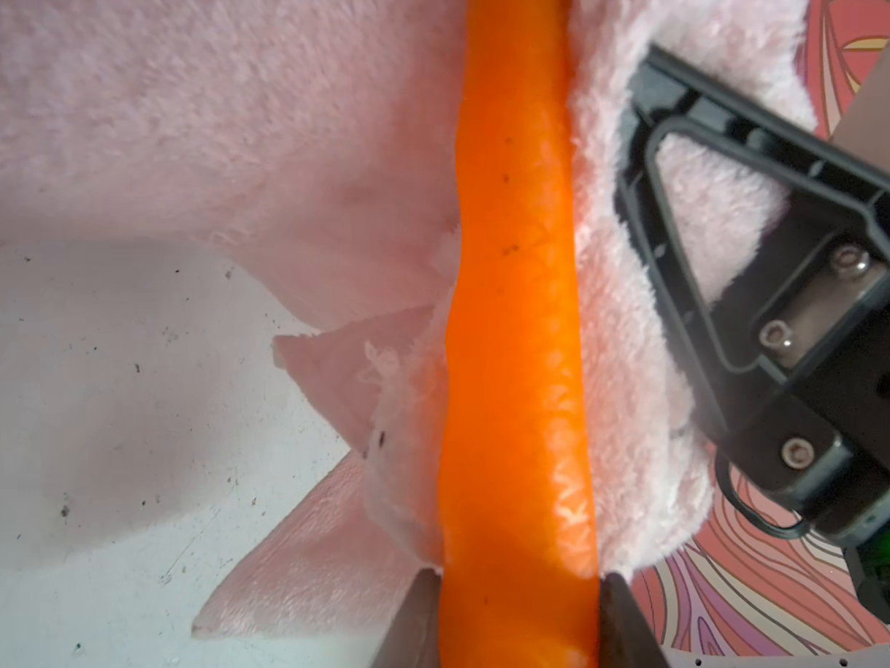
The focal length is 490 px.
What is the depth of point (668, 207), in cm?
9.0
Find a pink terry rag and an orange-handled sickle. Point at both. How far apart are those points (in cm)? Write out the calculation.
Pink terry rag: at (212, 93), depth: about 8.2 cm
Orange-handled sickle: at (519, 601), depth: about 7.7 cm
Gap in the image plane: about 9.3 cm
Depth gap = 8.2 - 7.7 = 0.5 cm
Distance = sqrt(gap in the image plane^2 + depth gap^2) = sqrt(9.3^2 + 0.5^2) = 9.3 cm
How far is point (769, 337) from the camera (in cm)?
11.1
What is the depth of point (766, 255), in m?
0.111
